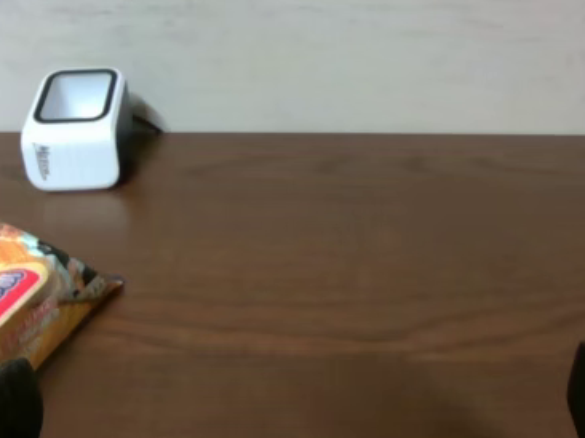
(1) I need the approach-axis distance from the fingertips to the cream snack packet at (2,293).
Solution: 16.5cm.
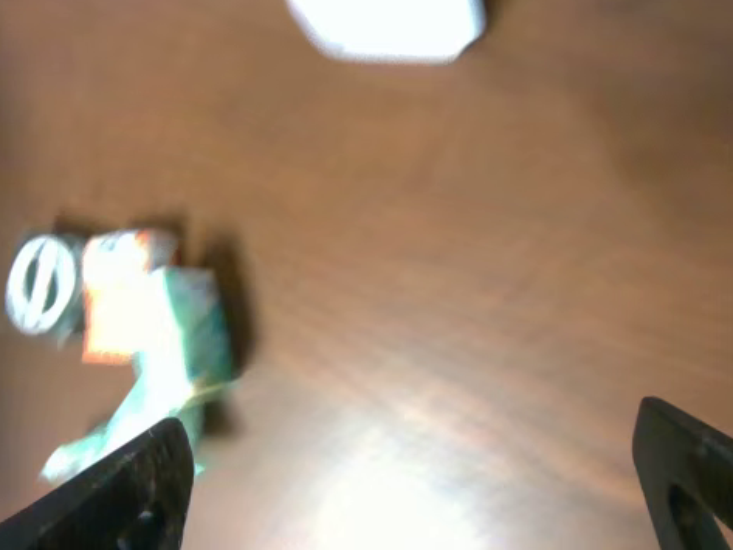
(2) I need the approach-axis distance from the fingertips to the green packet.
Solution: 16.4cm.
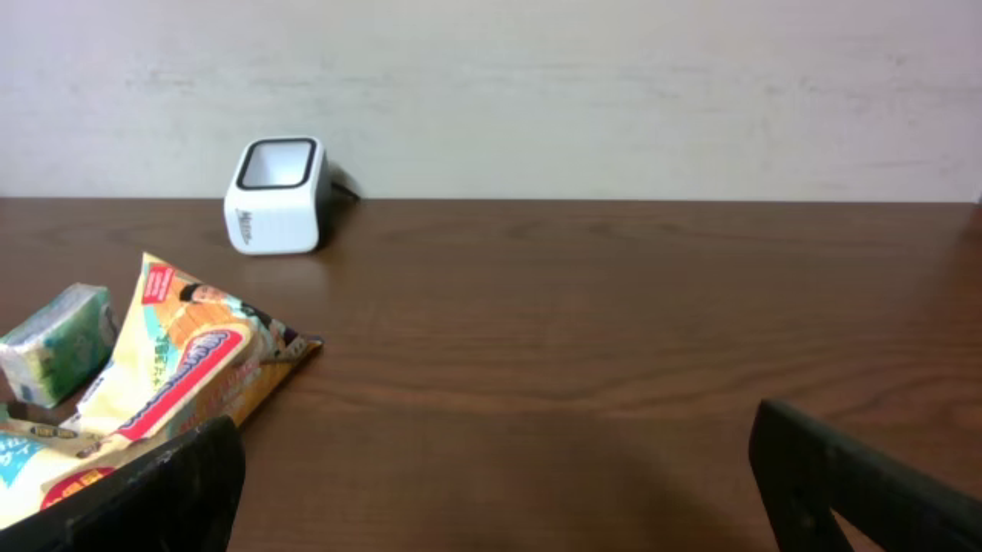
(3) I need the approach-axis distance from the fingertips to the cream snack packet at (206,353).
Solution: 16.7cm.
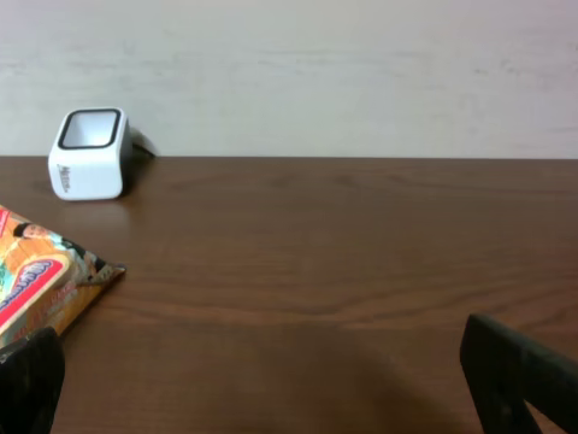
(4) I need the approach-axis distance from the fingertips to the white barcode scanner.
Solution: 38.0cm.
